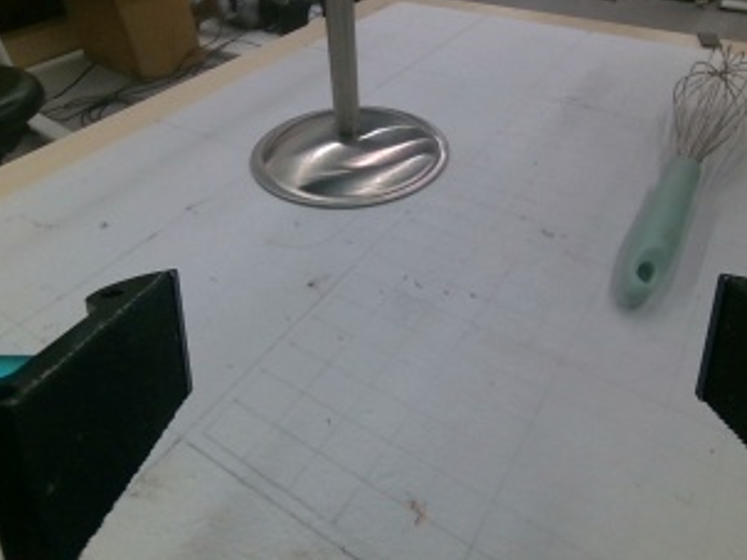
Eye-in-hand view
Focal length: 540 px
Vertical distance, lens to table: 21 centimetres
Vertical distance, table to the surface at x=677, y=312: 0 centimetres
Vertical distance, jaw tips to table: 13 centimetres
